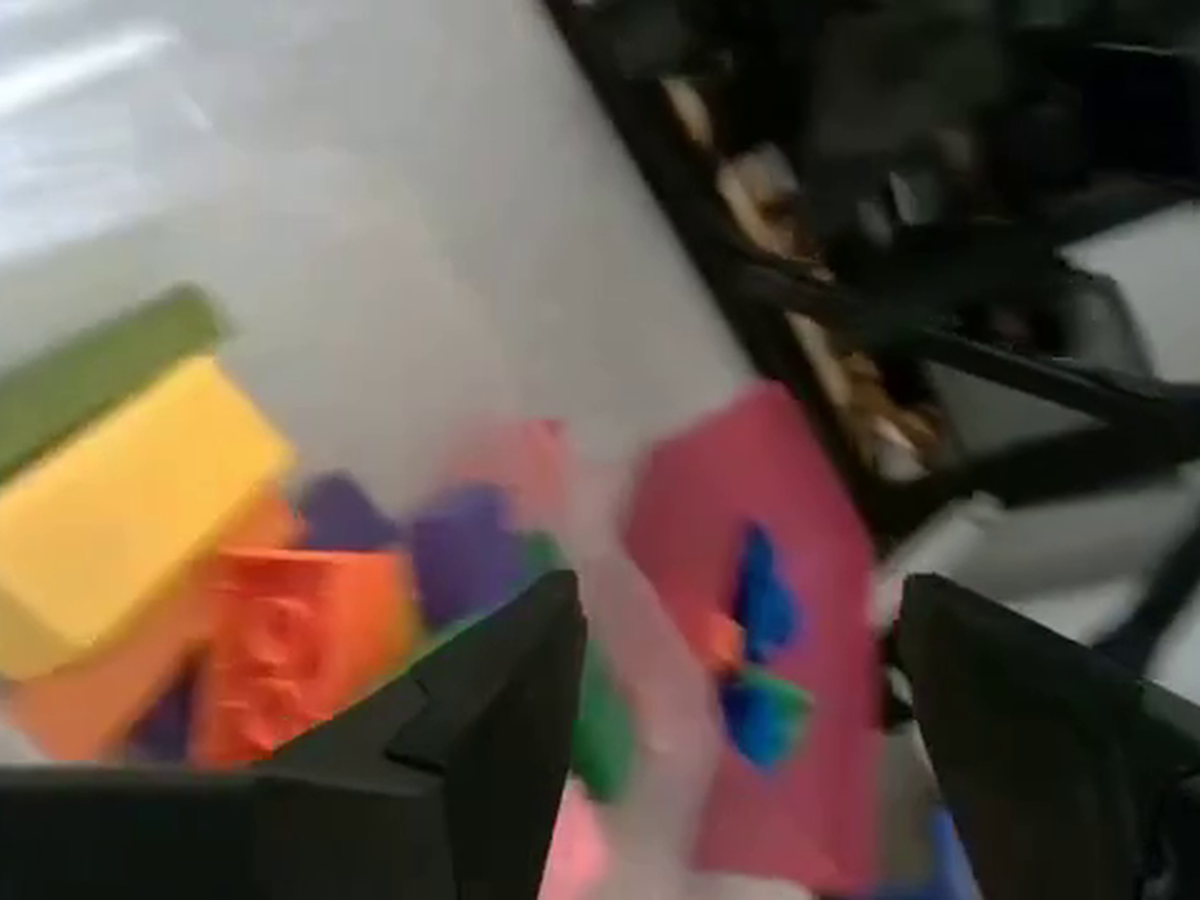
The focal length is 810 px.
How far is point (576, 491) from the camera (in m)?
0.324
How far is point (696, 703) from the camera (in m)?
0.256
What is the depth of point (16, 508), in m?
0.134
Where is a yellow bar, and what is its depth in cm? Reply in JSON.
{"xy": [33, 573], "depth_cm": 13.4}
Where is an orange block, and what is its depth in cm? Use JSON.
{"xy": [316, 633], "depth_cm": 15.6}
